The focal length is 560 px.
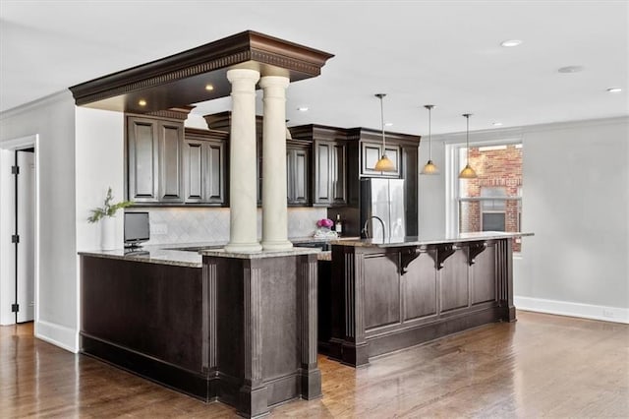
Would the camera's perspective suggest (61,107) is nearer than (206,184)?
Yes

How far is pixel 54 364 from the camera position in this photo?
192 inches

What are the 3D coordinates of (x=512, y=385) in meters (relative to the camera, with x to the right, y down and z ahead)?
(1.51, 1.33, 4.25)

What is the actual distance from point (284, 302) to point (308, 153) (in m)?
4.09

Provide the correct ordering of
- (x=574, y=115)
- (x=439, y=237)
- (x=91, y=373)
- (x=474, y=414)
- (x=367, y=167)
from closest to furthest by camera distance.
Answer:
(x=474, y=414), (x=91, y=373), (x=439, y=237), (x=574, y=115), (x=367, y=167)

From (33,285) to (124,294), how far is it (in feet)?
8.88

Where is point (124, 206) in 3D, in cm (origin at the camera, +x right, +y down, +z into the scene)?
(-180, -3, 529)

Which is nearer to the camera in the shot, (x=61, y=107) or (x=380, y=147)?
(x=61, y=107)

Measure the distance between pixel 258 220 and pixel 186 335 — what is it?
11.8ft

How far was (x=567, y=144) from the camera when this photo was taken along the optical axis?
24.3 ft

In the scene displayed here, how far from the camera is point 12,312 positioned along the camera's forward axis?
664 cm

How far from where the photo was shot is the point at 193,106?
6148mm

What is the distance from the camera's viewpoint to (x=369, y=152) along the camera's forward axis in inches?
321

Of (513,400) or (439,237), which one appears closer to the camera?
(513,400)

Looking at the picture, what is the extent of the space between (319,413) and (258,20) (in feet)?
8.27

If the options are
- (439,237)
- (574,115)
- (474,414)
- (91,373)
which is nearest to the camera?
(474,414)

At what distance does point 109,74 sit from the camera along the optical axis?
183 inches

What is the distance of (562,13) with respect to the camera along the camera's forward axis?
3271 millimetres

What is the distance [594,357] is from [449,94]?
2.83 metres

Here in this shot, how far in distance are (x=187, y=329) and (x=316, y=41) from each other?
2.26 metres

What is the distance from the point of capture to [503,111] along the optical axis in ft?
21.7

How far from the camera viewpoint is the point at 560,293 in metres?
7.46

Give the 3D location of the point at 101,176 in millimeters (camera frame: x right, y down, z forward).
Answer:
(-2050, -317, 5383)
